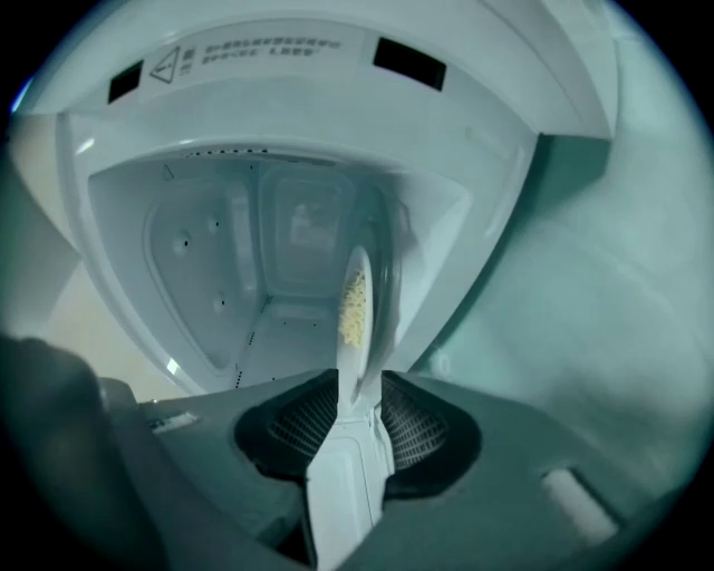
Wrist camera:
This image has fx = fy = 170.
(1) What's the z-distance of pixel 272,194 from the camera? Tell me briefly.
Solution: It's about 23.5cm away.
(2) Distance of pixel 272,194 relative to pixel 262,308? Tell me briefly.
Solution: I get 23.1cm.
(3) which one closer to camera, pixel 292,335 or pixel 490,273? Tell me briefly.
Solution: Pretty sure it's pixel 490,273.
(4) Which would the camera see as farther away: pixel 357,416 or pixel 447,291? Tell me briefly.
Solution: My answer is pixel 357,416.
